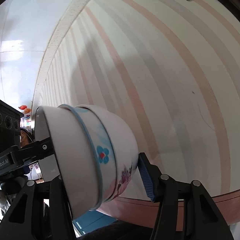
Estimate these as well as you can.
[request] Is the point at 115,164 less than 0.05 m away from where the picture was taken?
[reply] no
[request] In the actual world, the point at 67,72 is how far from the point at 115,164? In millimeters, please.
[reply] 274 mm
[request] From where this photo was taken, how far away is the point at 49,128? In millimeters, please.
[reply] 56 mm
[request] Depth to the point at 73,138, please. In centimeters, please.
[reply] 6.3 cm
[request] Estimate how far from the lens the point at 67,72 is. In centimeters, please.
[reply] 25.6 cm
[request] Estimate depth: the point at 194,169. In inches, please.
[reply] 3.9 in
